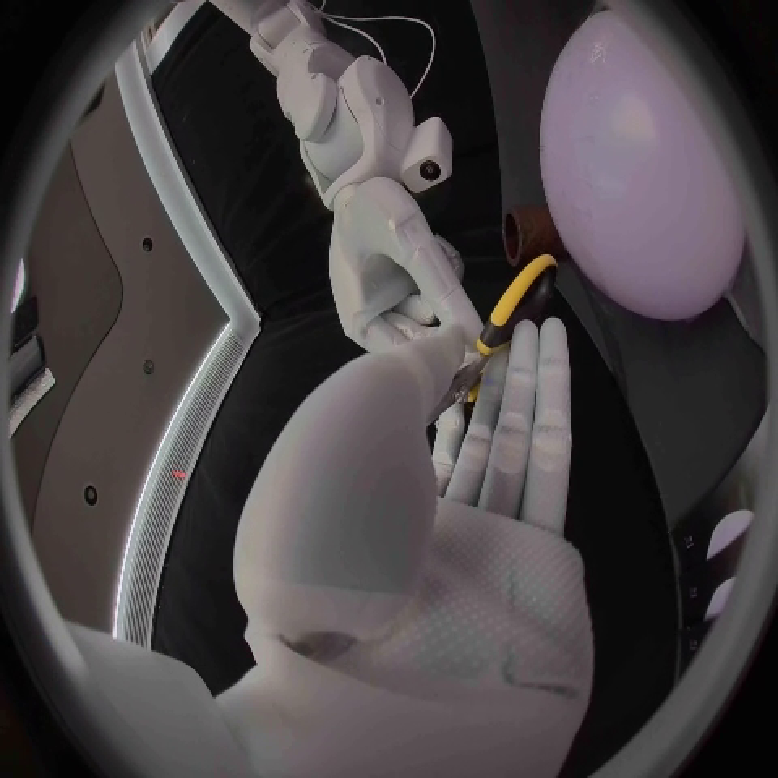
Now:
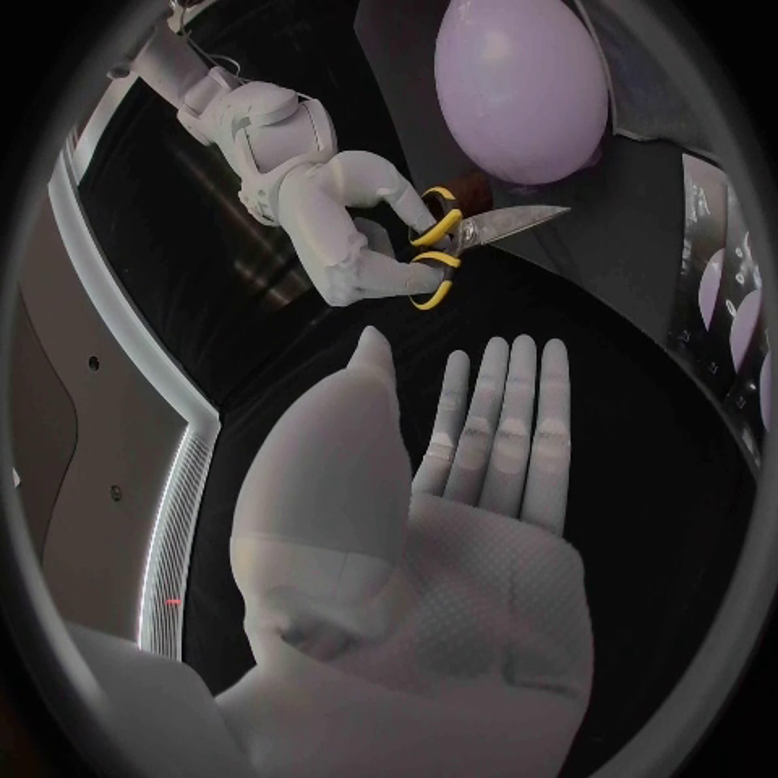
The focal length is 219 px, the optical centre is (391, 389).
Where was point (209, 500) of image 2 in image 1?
[234, 396]
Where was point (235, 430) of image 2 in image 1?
[273, 341]
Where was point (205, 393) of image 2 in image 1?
[251, 295]
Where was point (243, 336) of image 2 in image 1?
[299, 255]
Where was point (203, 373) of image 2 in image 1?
[253, 277]
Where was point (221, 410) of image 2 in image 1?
[263, 316]
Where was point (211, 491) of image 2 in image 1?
[237, 389]
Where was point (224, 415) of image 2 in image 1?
[265, 322]
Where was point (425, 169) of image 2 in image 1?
[516, 168]
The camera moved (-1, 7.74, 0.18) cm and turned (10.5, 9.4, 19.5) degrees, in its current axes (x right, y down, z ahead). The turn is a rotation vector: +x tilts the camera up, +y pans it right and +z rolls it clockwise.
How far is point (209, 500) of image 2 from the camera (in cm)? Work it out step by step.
Match in image 1: (234, 396)
Lens distortion: too large to triangulate
Estimated depth ~ 96.6 cm
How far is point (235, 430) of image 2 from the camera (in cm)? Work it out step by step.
Match in image 1: (273, 341)
Lens distortion: too large to triangulate
Estimated depth ~ 122.6 cm
